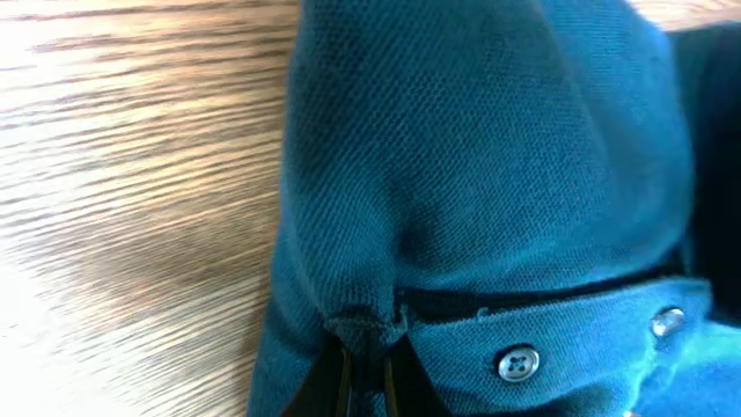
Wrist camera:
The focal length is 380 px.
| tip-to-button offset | 1.6 inches right, then 0.4 inches down, then 0.0 inches forward |
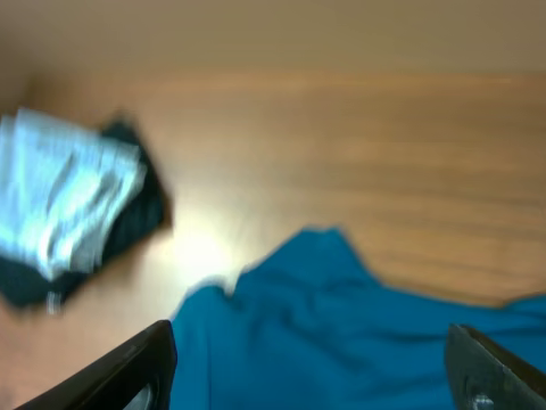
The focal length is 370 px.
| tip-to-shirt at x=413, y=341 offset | 4.7 inches right, then 11.0 inches down, then 11.0 inches forward |
